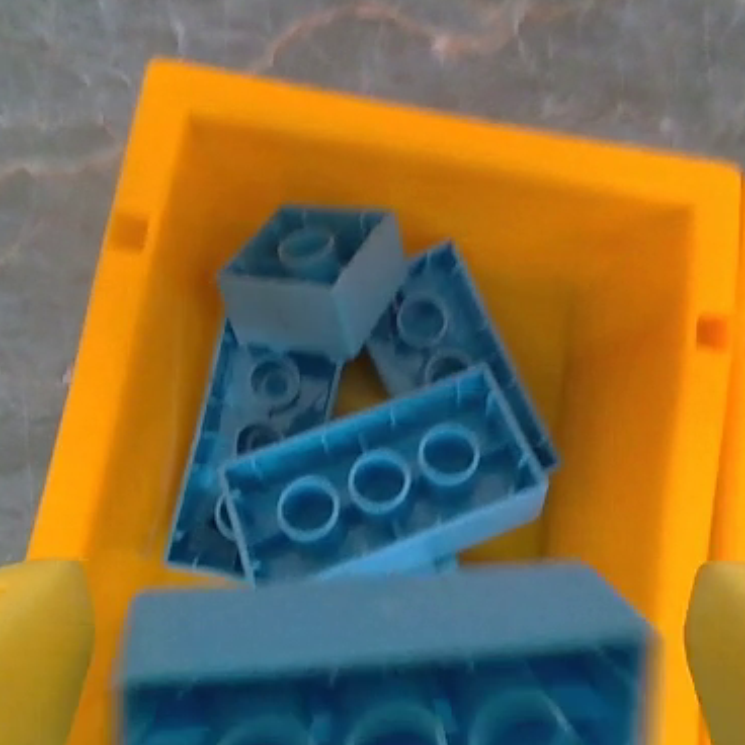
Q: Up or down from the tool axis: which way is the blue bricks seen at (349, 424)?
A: down
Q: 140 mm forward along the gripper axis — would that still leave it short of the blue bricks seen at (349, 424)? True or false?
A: false
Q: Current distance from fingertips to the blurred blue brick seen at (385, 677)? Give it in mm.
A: 17 mm
